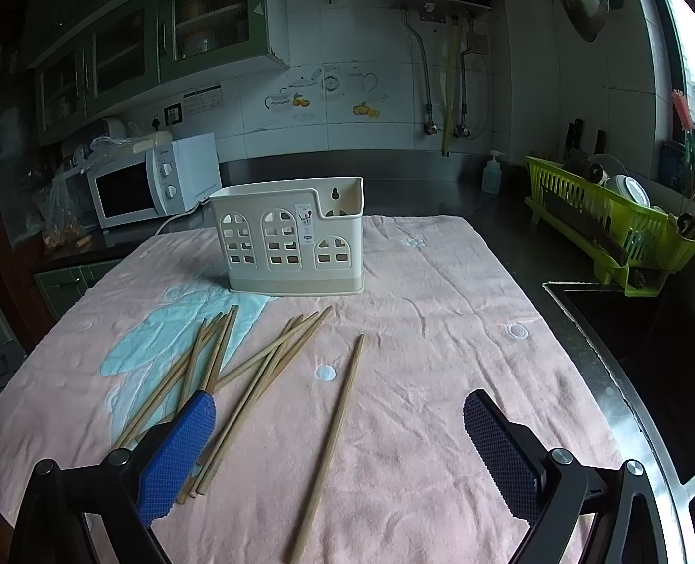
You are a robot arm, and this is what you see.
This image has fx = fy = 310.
Prompt: i need the depth for the spot at pixel [185, 416]
Use cm.
Response: 8.2 centimetres.

Prompt: Does the spot at pixel [242, 130] or the spot at pixel [322, 526] sit farther from the camera?
Response: The spot at pixel [242, 130].

Prompt: Tell me how far into the scene the spot at pixel [380, 134] sits, measured from the camera. Use cm.
Response: 107.7 centimetres.

Prompt: Roughly how far is the spot at pixel [380, 134] from the spot at pixel [322, 526] in the actual scene (cm)?
Response: 118.1 centimetres.

Prompt: Next, the distance between the spot at pixel [293, 466] and the spot at pixel [157, 361]. Use cm.
Response: 21.4 centimetres.

Prompt: Pick the farther one: the spot at pixel [293, 466] or the spot at pixel [157, 361].
Response: The spot at pixel [157, 361].

